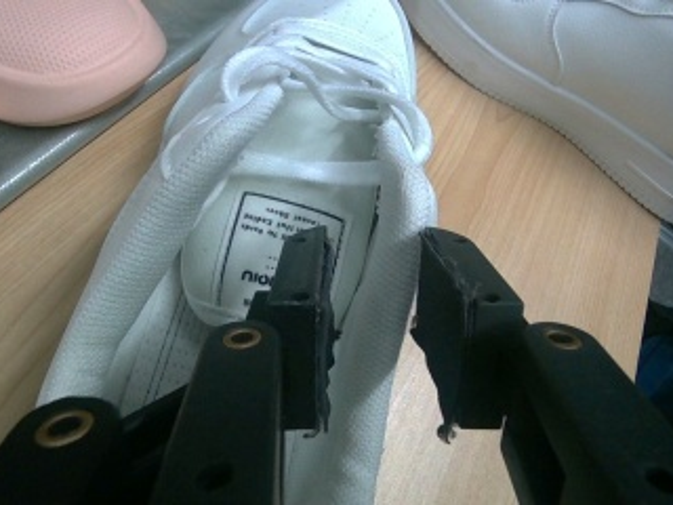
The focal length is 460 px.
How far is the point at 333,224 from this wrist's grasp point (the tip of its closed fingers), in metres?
0.044

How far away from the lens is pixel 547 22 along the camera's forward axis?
0.870 ft

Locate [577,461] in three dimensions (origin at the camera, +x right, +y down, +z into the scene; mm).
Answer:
(28, 24, 53)

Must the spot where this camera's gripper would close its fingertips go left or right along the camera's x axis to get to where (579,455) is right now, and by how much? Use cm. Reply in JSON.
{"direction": "right", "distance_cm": 1.9}

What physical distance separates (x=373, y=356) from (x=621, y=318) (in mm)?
208

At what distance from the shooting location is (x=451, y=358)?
0.082m

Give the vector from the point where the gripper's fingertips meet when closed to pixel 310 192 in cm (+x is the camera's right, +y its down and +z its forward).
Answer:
(-1.8, -2.2, 4.3)

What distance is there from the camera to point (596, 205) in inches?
11.50

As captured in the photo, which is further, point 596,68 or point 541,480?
point 596,68

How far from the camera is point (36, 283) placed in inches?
6.72

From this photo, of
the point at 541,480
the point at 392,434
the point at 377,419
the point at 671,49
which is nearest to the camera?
the point at 541,480

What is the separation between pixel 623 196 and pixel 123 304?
12.37 inches

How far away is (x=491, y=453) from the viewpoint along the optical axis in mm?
198

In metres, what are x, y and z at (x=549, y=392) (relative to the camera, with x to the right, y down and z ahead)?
(0.028, 0.019, 0.061)

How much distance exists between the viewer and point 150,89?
219 millimetres

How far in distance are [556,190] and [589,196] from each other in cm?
2.7

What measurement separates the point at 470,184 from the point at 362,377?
181 mm

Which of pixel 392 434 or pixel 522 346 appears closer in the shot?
pixel 522 346

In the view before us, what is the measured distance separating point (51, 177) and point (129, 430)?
0.167m

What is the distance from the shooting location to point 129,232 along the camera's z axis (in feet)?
0.380

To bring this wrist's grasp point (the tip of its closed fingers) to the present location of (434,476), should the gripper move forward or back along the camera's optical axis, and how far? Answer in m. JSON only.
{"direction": "forward", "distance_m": 0.075}

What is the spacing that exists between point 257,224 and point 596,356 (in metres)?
0.108

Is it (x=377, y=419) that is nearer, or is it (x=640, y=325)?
(x=377, y=419)

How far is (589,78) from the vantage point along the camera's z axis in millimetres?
274

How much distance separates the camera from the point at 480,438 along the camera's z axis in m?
0.200

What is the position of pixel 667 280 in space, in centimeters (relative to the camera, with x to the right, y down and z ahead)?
(83.6, 7.2, 115.2)

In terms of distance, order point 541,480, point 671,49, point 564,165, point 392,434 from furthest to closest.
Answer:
point 564,165
point 671,49
point 392,434
point 541,480
